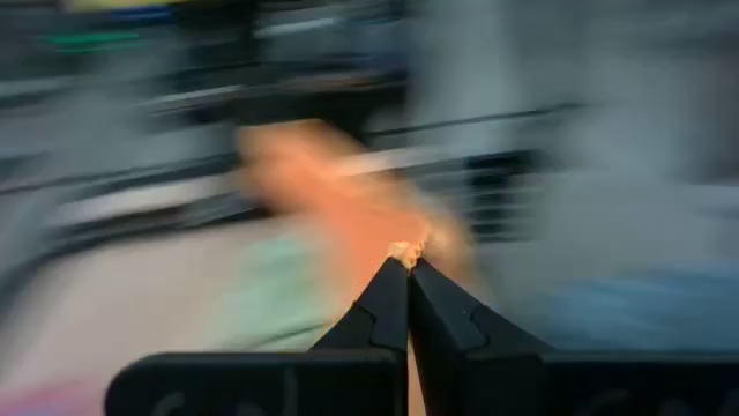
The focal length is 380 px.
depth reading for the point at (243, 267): 65.9 cm
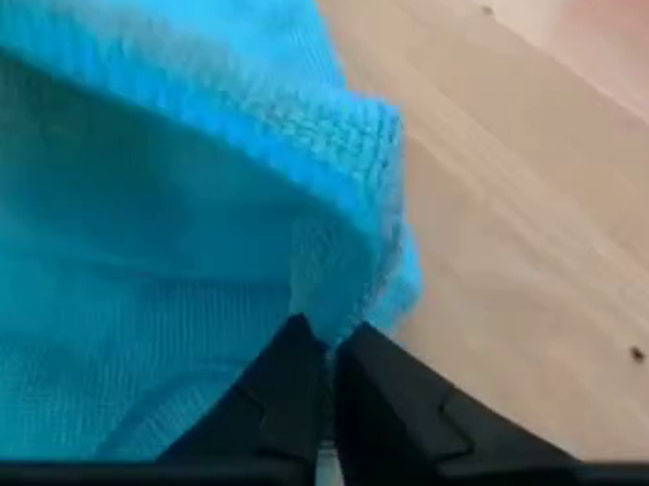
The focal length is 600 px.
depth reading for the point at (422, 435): 6.5 cm
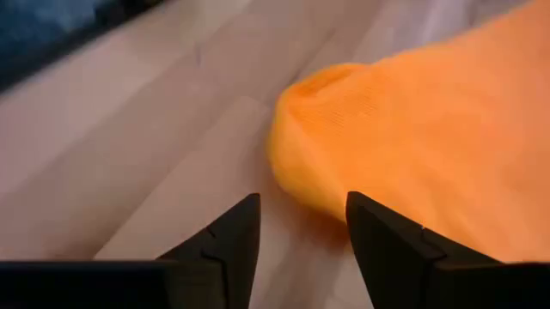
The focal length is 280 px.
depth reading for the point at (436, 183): 15.3 cm
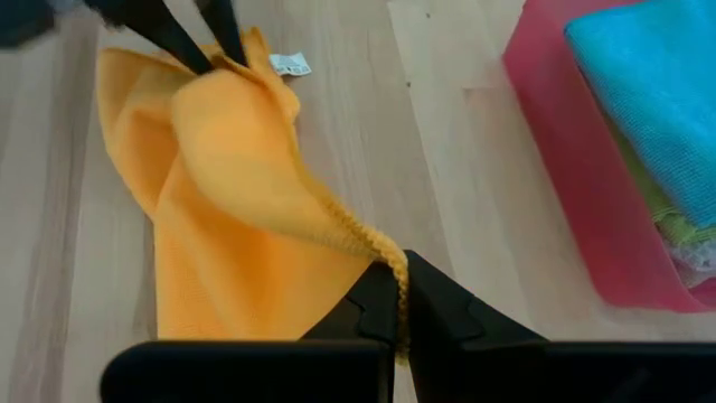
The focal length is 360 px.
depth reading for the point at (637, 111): 21.5 cm
